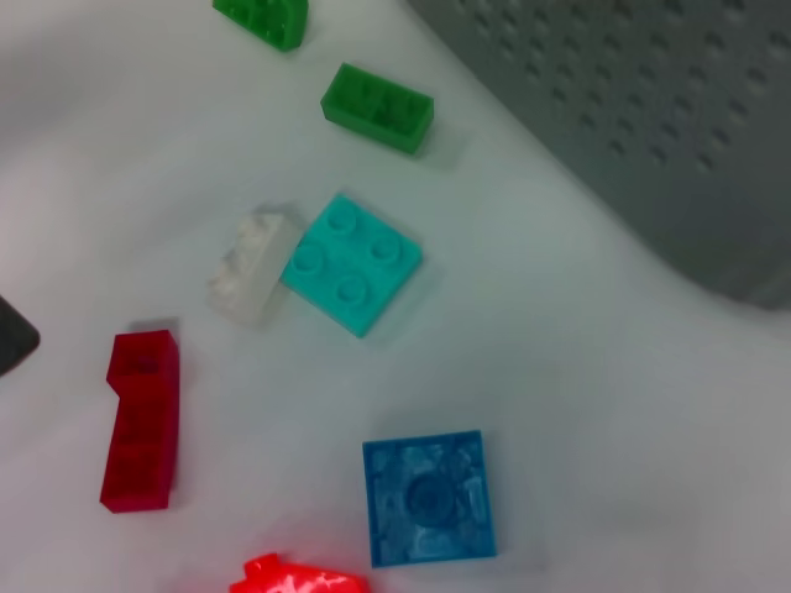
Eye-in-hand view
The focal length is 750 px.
Depth estimate for the teal block at (352, 263), please. Round it.
Its depth is about 9 inches.
Does the blue block at (428, 498) fit in 0.7 inches of space side to side? (yes/no)
no
What depth does the camera see the blue block at (428, 498) at? Round it.
Roughly 8 inches.
